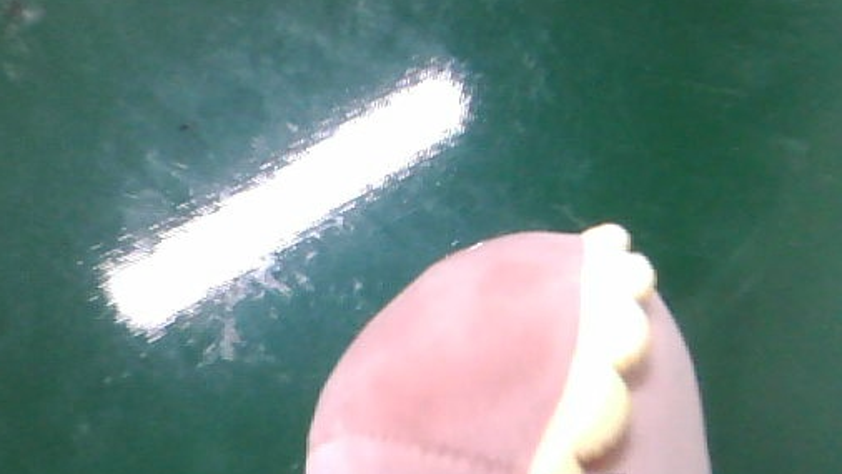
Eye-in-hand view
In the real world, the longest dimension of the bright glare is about 4.7 inches.
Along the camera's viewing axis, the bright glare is 9.3 inches out.
